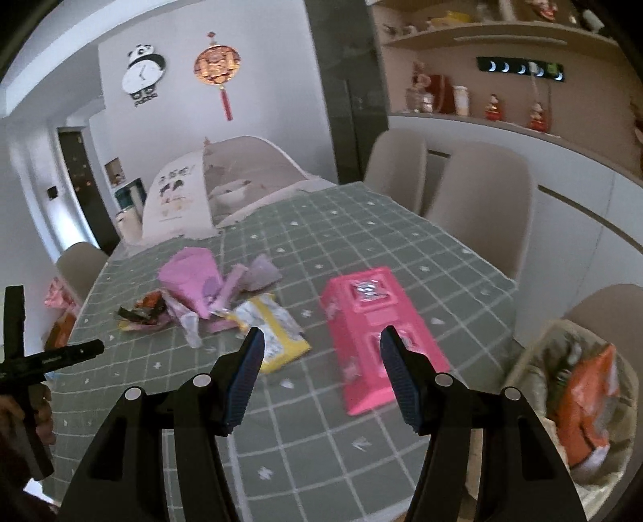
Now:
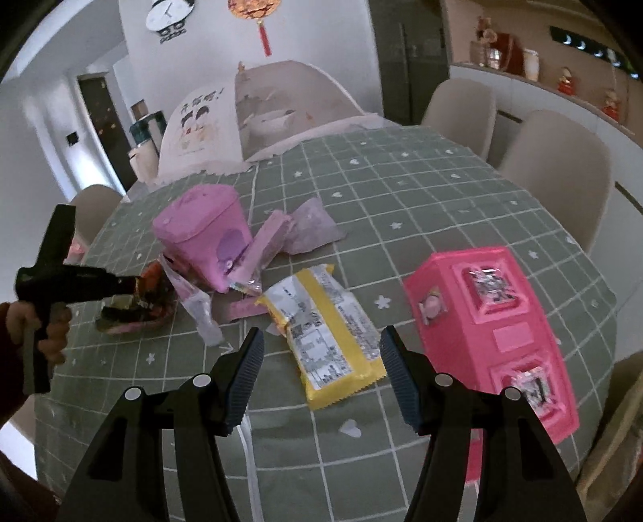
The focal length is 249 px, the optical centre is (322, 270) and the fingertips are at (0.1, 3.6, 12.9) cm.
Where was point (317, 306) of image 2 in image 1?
[263, 315]
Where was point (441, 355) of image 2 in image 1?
[337, 336]
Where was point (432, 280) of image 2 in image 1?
[330, 293]
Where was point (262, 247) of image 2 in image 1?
[230, 288]
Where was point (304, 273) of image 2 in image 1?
[255, 299]
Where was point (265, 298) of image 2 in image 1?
[232, 314]
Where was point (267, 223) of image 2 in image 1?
[233, 273]
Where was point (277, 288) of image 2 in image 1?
[240, 308]
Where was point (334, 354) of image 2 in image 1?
[273, 340]
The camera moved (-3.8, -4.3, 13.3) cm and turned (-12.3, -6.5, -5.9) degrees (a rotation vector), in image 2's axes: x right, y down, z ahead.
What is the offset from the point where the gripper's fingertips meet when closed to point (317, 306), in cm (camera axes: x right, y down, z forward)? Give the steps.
Same point in image 1: (263, 315)
Lens distortion: small
Corrected for the turn = (263, 315) rotated by (12.3, 6.5, 5.9) degrees = (291, 256)
Disparity in y = 256 - 306 = -50 px
Pixels from centre = 256 - 270 = -14 px
Depth = (focal length * move down - pixels from centre * move ahead) / disparity = (249 * (-4.3) - (-14) * 13.3) / (-50) = (-1070.7 - (-186.2)) / (-50) = -884.5 / (-50) = 17.7 cm
Right of the camera = (x - centre x) * depth / focal length = (317 - 322) * 17.7 / 249 = -0.4 cm
Down from the camera = (y - centre y) * depth / focal length = (306 - 270) * 17.7 / 249 = 2.6 cm
Offset = (right, down, depth) - fingertips = (-0.4, 2.6, 17.7) - (0.1, 3.6, 12.9) = (-0.5, -1.0, 4.8) cm
Between the fingers? no
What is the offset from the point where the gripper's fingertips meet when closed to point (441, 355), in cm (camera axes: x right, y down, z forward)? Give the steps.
Same point in image 1: (337, 336)
Lens distortion: too large to triangulate
Depth by eye ≈ 15.6 cm
Right of the camera ≈ 8.5 cm
Down from the camera ≈ 6.0 cm
Offset = (right, down, depth) - fingertips = (8.5, 6.0, 15.6) - (0.1, 3.6, 12.9) = (8.4, 2.4, 2.7) cm
Between the fingers? no
